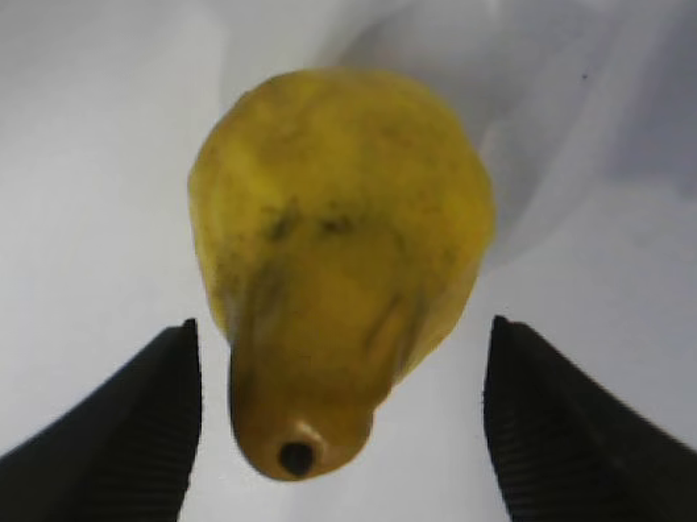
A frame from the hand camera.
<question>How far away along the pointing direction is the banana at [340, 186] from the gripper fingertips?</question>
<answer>Estimated 0.5 inches.</answer>
